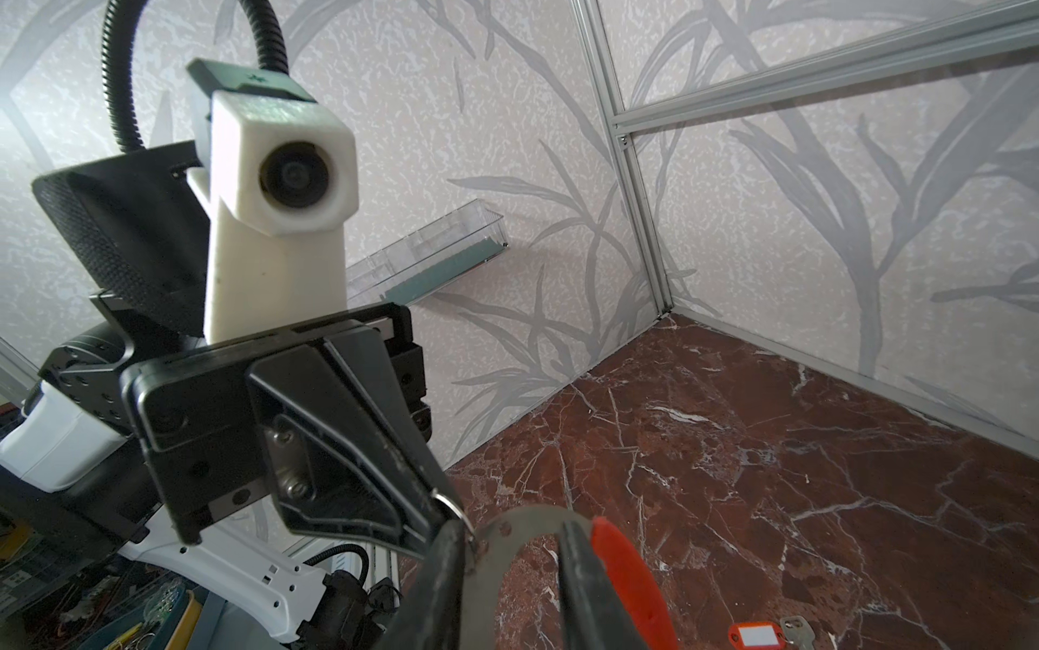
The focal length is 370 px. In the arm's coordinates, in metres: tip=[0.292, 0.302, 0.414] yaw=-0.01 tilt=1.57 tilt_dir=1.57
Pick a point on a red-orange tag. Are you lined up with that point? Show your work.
Red-orange tag: at (759, 630)
Spot straight below the gripper: (501, 536)
Gap right in the image ≈ 0.101 m
Gap up in the image ≈ 0.130 m (measured in the arm's xy plane; from this camera angle, the point appears below the landing spot)
Image right, in the arm's axes = (cos(yaw), sin(yaw)) = (cos(-0.01), sin(-0.01)) = (1.000, -0.010)
Image up, in the arm's axes = (-sin(yaw), cos(yaw)) = (0.010, 1.000)
Move = gap right · image right + gap up · image up = 0.101 · (1.000, -0.010) + 0.130 · (0.010, 1.000) = (0.102, 0.129) m
Target = tip + move = (0.292, 0.302) + (0.102, 0.129) = (0.394, 0.431) m
Distance to move = √(0.102² + 0.129²) = 0.164 m
Lined up (within 0.02 m)? 0.164 ≥ 0.02, so no
